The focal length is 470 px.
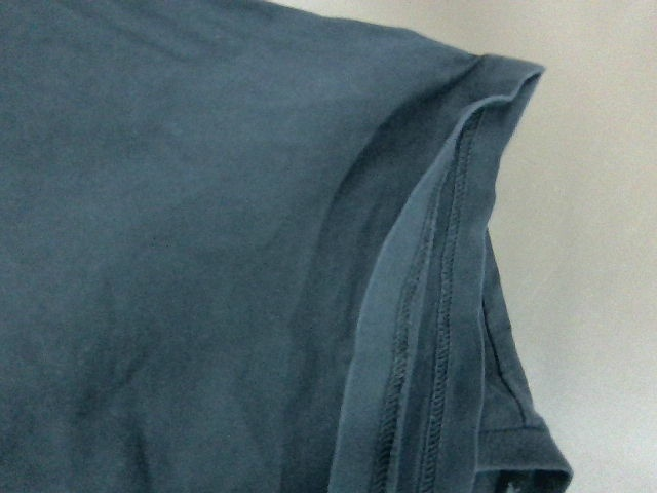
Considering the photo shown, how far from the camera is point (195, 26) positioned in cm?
22.5

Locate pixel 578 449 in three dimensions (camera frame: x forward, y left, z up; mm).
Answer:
(209, -110, -90)

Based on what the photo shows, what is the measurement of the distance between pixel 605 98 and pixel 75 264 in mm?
281

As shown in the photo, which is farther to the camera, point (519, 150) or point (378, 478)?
point (519, 150)

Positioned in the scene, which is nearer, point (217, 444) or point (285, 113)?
point (217, 444)

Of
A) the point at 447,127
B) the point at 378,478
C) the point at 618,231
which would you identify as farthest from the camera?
the point at 618,231

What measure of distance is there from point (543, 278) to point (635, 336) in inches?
2.36

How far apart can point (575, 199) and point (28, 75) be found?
0.27m

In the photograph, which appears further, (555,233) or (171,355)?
(555,233)

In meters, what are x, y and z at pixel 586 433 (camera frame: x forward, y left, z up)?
(0.212, -0.115, -0.085)

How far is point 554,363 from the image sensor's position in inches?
8.43

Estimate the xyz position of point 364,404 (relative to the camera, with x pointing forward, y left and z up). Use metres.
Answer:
(0.178, -0.013, -0.060)

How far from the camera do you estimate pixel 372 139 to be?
22.2cm

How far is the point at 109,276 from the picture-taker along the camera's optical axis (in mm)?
202

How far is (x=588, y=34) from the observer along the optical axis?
0.27m

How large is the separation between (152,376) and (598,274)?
21.4 centimetres

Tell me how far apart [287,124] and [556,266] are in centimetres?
14.4

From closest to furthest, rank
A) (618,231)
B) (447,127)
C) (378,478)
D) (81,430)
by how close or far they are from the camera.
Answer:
(378,478) → (81,430) → (447,127) → (618,231)

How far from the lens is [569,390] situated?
0.701ft

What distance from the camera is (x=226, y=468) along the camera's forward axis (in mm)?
187

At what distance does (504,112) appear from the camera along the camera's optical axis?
22.3cm

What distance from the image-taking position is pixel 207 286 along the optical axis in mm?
209

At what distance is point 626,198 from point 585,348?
0.09 meters
